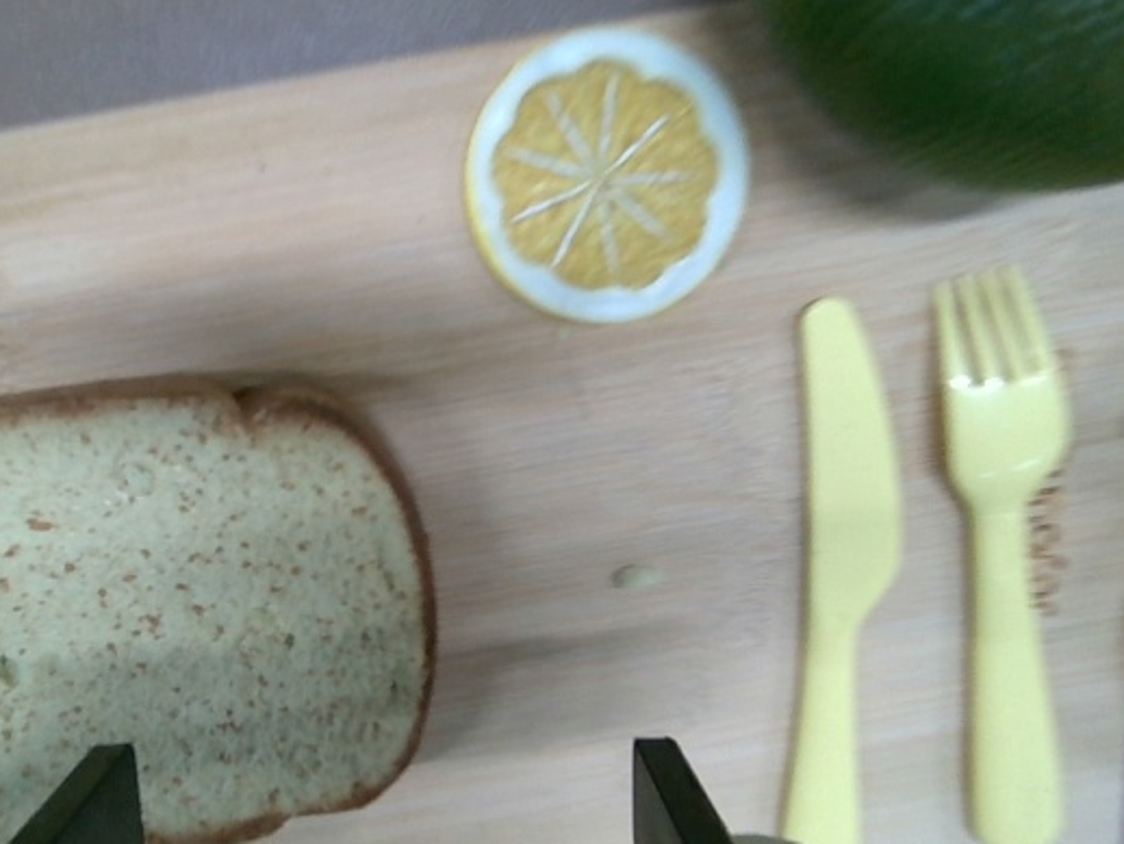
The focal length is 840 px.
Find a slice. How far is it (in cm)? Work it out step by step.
Location: (604, 189)
Edge pixels: (606, 29), (606, 320)
Apparent size = 320 - 29 = 291 px
True size ~ 5.7 cm
Depth = focal length * true size / apparent size = 840 * 5.7 / 291 = 16.5 cm
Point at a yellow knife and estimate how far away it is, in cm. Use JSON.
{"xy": [851, 467], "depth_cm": 19.4}
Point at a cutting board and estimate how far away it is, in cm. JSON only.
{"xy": [272, 228], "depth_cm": 17.5}
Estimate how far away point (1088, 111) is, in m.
0.124
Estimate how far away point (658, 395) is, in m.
0.189
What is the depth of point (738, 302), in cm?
18.4
